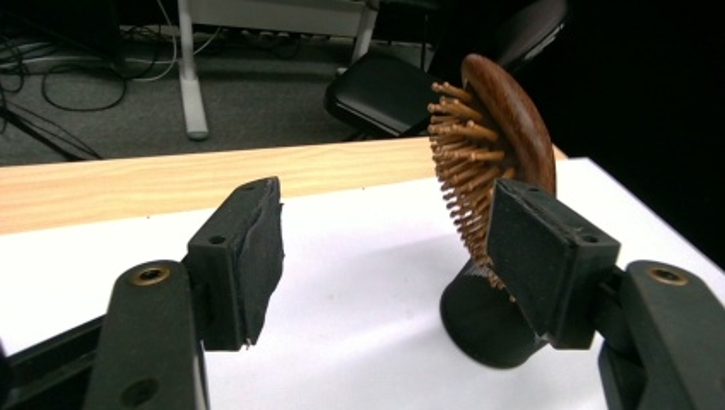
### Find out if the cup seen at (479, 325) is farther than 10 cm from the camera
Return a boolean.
true

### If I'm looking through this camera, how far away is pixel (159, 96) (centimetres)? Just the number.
149.2

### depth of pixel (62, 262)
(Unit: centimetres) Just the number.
25.7

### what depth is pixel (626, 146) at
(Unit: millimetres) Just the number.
1033

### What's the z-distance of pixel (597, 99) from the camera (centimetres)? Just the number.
110.6

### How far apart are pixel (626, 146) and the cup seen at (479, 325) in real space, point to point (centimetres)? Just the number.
103.7

